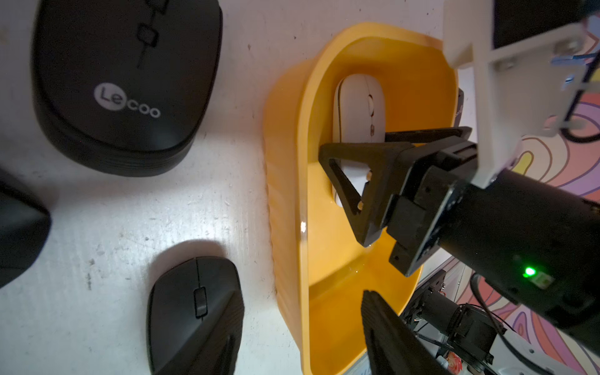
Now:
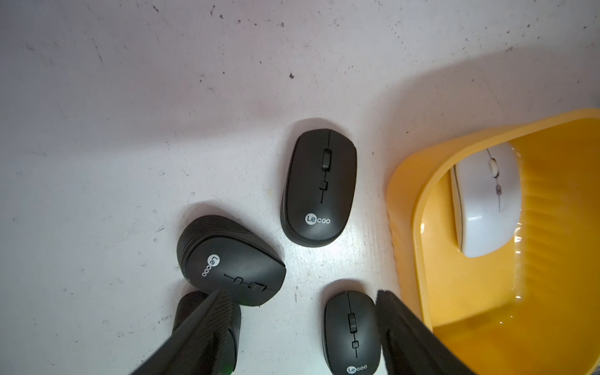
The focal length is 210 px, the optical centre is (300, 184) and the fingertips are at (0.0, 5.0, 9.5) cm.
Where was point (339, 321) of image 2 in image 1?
[178, 304]
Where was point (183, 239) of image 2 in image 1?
out of view
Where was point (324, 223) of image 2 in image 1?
[147, 115]
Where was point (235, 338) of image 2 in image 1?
out of view
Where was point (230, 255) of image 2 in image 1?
out of view
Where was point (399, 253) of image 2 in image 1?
[274, 195]
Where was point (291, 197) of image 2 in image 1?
[50, 28]
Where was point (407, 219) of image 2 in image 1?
[290, 133]
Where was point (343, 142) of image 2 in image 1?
out of view
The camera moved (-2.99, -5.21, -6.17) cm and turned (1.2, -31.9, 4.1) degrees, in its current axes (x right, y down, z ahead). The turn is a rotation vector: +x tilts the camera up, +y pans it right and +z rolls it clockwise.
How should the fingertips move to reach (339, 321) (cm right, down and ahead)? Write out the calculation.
Match in image 1: (178, 304)
Lens distortion: small
With the camera's turn undone = (178, 304) rotated by (-1.2, 31.9, -4.1) degrees = (313, 298)
Disparity in x = 313 - 339 = -26 px
Pixels from centre = 313 - 300 = 13 px
Depth = (focal length × move right - pixels from centre × move ahead) / disparity = (210 × (-2.99) - 13 × (-6.17)) / (-26) = (-627.9 - (-80.21)) / (-26) = -547.69 / (-26) = 21.1 cm
Right of the camera ≈ 4.0 cm
Down from the camera ≈ 12.9 cm
From the fingertips = (right, down, depth) - fingertips = (4.0, 12.9, 21.1) - (0.0, 5.0, 9.5) = (4.0, 7.9, 11.6) cm
Between the fingers? no
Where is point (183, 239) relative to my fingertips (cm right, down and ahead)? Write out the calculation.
Match in image 1: out of view, so can't triangulate
Depth by eye ≈ 17.3 cm
Right of the camera ≈ -9.6 cm
Down from the camera ≈ 4.2 cm
From the fingertips = (right, down, depth) - fingertips = (-9.6, 4.2, 17.3) - (0.0, 5.0, 9.5) = (-9.6, -0.8, 7.8) cm
Between the fingers? no
